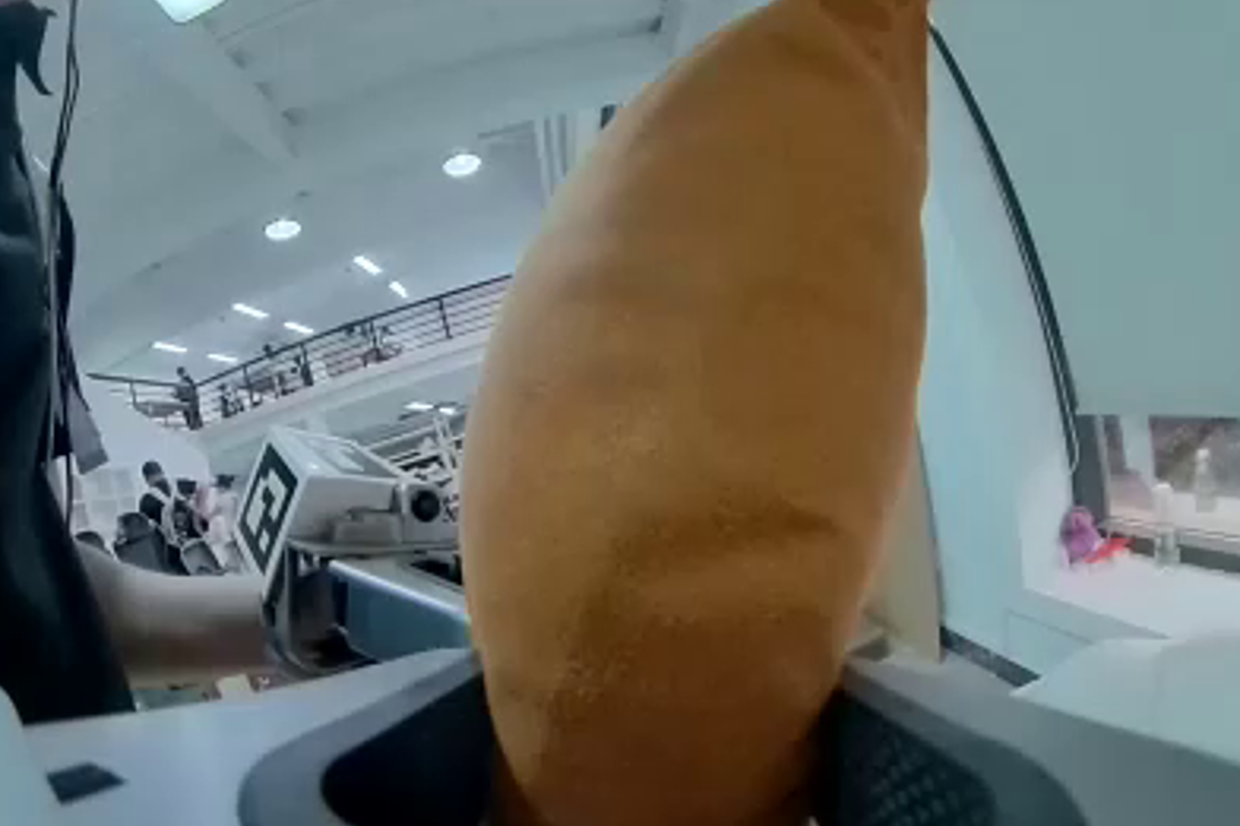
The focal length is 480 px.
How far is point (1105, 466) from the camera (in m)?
1.099
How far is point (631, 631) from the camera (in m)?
0.079
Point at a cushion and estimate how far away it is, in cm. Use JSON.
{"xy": [684, 574], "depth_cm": 8.0}
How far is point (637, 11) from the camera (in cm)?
183.6
